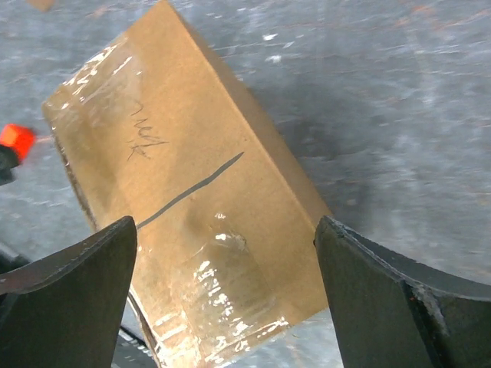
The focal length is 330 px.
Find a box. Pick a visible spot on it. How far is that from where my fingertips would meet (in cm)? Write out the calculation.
Where the fingertips would meet: at (225, 222), depth ≈ 15.0 cm
Box: at (179, 160), depth ≈ 18.2 cm
Forward = object depth - fingertip depth = 18.2 - 15.0 = 3.2 cm
Right of the fingertips ≈ -2.5 cm
Down from the fingertips ≈ -3.0 cm
Total distance = √(forward² + right² + down²) = √(3.2² + (-2.5)² + (-3.0)²) = 5.0 cm
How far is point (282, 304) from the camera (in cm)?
15.8
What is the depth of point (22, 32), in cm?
46.6
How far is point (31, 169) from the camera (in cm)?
44.2
